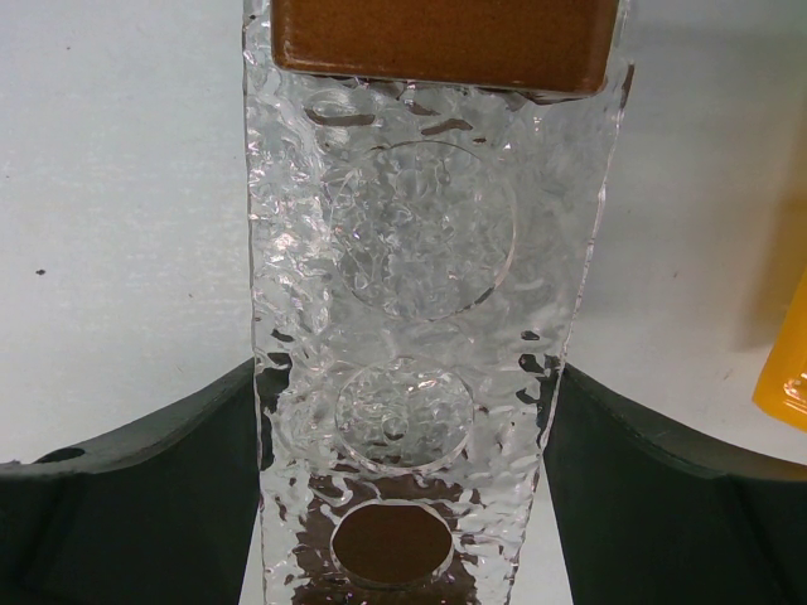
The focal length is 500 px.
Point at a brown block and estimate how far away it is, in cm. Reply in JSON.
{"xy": [441, 38], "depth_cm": 8.8}
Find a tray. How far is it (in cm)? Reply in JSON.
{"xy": [423, 241], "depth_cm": 10.5}
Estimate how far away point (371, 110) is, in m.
0.10
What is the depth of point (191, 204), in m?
0.18
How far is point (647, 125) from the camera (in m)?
0.17
